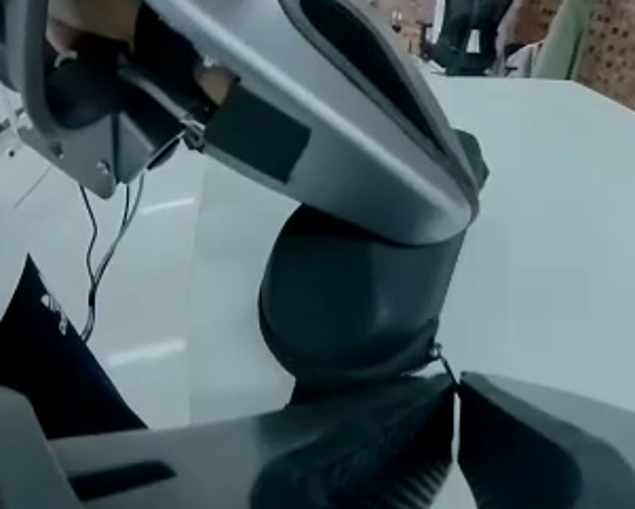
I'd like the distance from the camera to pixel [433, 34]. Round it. roughly 188 centimetres
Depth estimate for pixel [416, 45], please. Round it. roughly 301 centimetres
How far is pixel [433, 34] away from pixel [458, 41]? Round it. roughly 28 centimetres
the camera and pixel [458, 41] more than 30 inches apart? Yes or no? yes
